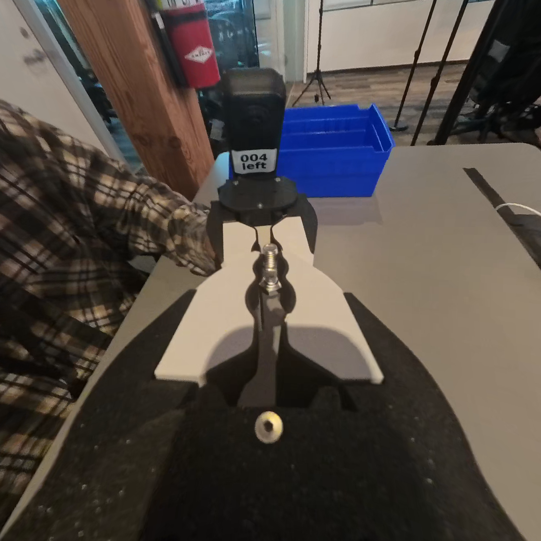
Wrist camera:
* **the point at (x=164, y=14) minus the worktop at (x=439, y=263) depth:** 0.146 m
* **farther from lens, the nut at (x=270, y=283) or the point at (x=326, y=29):** The point at (x=326, y=29)
* **the blue bin at (x=333, y=152) distance from lens:** 0.385 m
* **the point at (x=369, y=13) depth:** 3.381 m
* **closest between the point at (x=224, y=482) and the point at (x=106, y=66):** The point at (x=224, y=482)
* **which nearer the point at (x=141, y=166) or the point at (x=153, y=3):** The point at (x=153, y=3)
